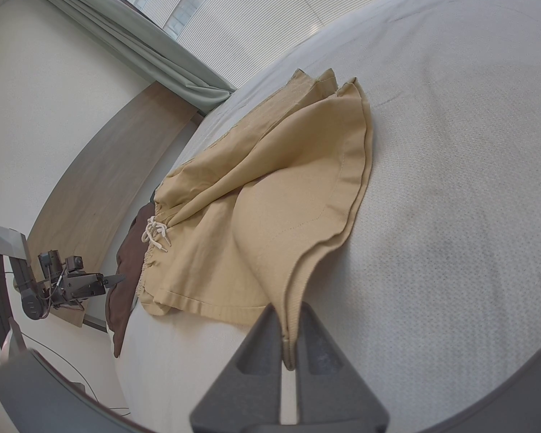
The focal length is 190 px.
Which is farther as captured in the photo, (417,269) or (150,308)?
(150,308)

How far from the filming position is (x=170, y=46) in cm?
80.5

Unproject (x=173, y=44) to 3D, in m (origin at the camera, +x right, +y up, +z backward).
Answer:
(-0.615, 1.018, -0.799)

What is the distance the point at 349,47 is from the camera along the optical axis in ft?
0.841

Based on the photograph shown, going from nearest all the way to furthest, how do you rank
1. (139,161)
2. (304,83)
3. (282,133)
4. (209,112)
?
(282,133), (304,83), (139,161), (209,112)

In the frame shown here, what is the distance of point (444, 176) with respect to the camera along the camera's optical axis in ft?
0.251

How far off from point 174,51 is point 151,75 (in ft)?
0.712

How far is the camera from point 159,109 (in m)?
1.033

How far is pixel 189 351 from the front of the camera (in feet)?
0.539

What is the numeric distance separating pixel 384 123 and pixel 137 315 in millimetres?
511

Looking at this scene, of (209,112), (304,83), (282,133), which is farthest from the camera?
(209,112)

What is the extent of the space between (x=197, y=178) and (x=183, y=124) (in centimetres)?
113.9

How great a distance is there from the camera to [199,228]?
0.673ft

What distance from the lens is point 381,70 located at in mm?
156

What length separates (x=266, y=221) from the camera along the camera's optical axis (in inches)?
5.03

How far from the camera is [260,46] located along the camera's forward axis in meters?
0.873

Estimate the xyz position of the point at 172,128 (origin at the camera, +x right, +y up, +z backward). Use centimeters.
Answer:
(-66.1, 56.7, -109.2)

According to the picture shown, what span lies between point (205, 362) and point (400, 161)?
0.223 metres

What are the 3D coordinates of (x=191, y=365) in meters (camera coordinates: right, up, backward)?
(-0.080, -0.147, -0.152)

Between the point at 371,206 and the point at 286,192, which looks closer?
the point at 371,206

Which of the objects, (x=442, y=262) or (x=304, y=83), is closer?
(x=442, y=262)

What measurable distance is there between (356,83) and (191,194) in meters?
0.283

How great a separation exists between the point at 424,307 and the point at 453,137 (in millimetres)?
102
